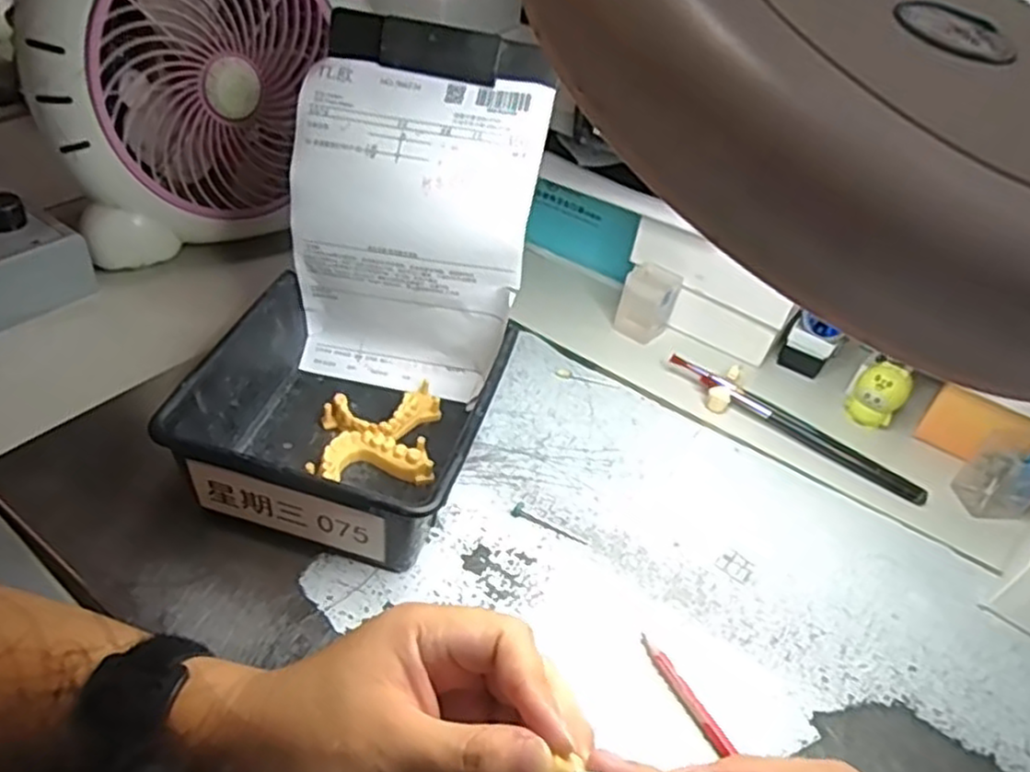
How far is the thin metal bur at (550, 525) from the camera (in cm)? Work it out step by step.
Edge pixels: (512, 507), (587, 545)
Physical size ≈ 5.1 cm
Apparent size = √((587 - 512)² + (545 - 507)²) = 84 px
Focal length ≈ 730 px
Depth = focal length × physical size / apparent size = 730 × 5.1 / 84 = 44.3 cm
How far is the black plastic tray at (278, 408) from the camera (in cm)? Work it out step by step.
Edge pixels: (163, 401), (450, 493)
Physical size ≈ 18.2 cm
Apparent size = √((450 - 163)² + (493 - 401)²) = 301 px
Depth = focal length × physical size / apparent size = 730 × 18.2 / 301 = 44.1 cm
